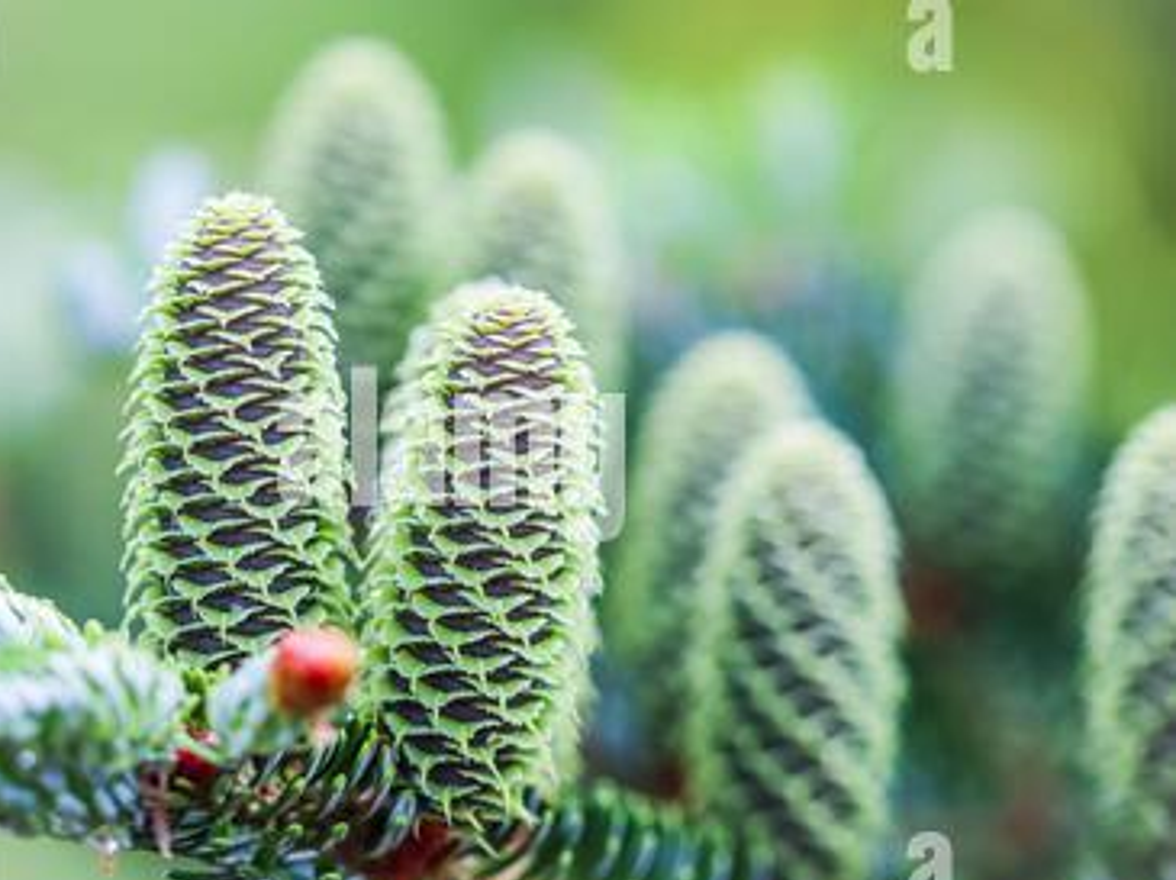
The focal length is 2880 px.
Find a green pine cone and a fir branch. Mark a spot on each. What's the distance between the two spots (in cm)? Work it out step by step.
Green pine cone: at (484, 556), depth ≈ 31.8 cm
Fir branch: at (49, 739), depth ≈ 28.2 cm
Gap in the image plane ≈ 4.6 cm
Depth gap = 31.8 − 28.2 = 3.6 cm
Total distance = √(gap in the image plane² + depth gap²) = √(4.6² + 3.6²) = 5.8 cm
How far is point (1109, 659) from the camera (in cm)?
37.0
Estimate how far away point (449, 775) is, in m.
0.33
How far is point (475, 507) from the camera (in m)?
0.32
